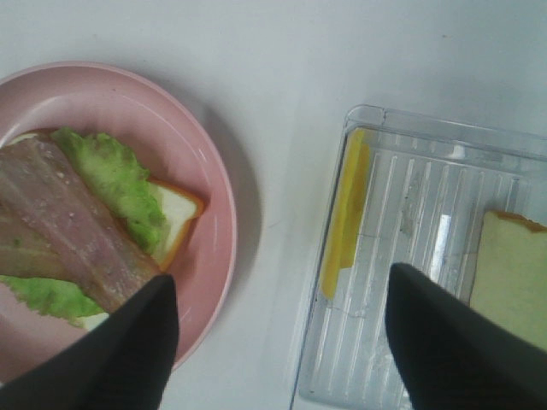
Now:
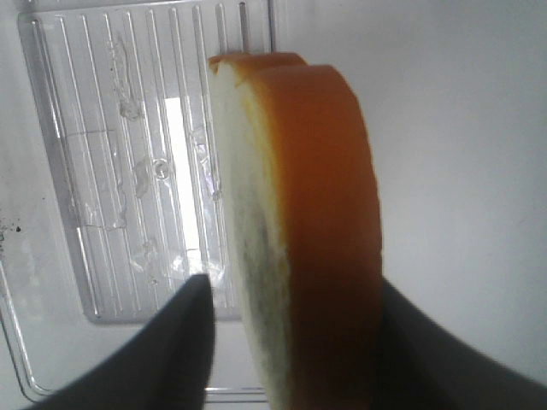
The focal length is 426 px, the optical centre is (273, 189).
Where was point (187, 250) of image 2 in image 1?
hidden
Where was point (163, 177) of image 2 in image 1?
hidden
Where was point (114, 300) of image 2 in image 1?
[330, 379]
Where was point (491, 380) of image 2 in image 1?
on the gripper
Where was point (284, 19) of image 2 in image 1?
[543, 197]
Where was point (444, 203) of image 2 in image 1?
out of view
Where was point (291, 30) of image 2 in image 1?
[546, 205]
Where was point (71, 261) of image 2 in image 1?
[307, 335]
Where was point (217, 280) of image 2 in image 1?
hidden
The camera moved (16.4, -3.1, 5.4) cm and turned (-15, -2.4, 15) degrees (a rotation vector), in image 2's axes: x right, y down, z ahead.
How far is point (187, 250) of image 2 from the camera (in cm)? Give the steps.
Match in image 1: hidden, so can't triangulate
Estimated depth ≈ 23.7 cm
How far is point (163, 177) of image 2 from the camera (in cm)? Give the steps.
Match in image 1: hidden, so can't triangulate
Estimated depth ≈ 22.5 cm
